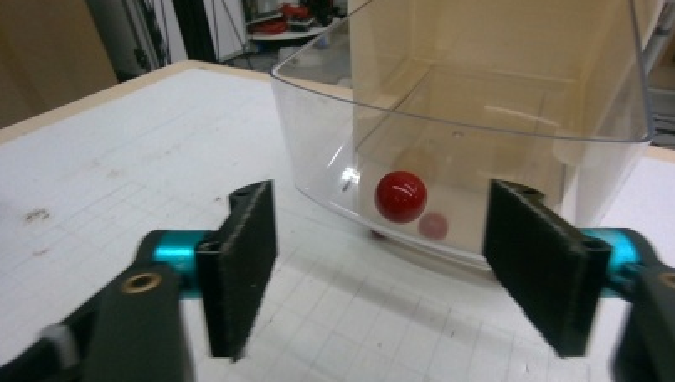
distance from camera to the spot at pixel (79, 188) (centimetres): 34.9
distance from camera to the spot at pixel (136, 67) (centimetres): 202.0
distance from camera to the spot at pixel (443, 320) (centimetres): 22.3
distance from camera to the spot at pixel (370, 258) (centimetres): 26.5
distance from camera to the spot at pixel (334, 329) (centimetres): 22.2
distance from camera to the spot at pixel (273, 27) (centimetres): 274.1
